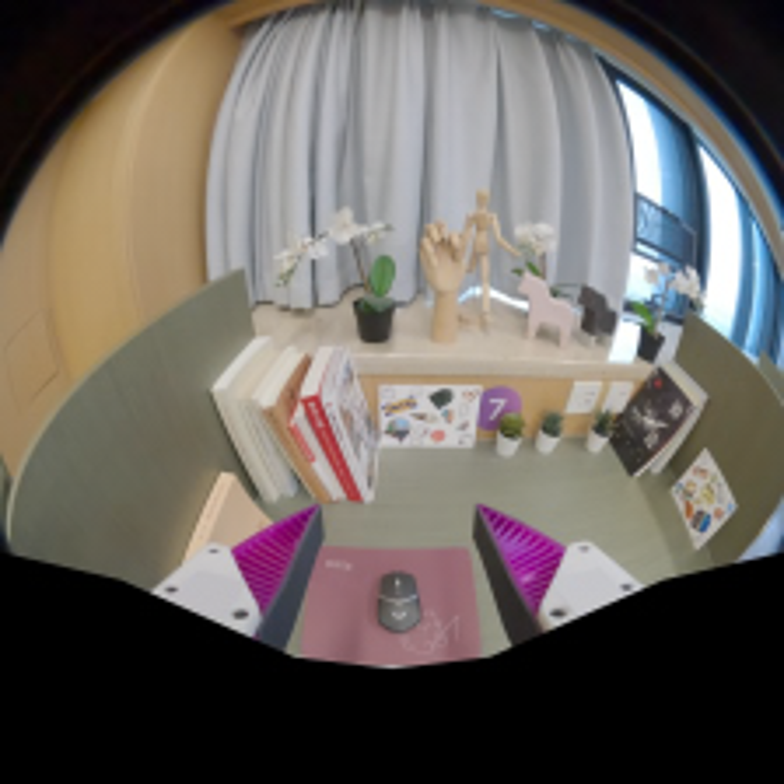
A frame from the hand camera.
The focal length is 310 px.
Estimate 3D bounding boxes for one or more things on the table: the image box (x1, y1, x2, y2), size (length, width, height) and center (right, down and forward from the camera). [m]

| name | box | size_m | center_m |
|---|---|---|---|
| book | [290, 399, 346, 500] | [0.065, 0.026, 0.206] | [-0.120, 0.121, 0.504] |

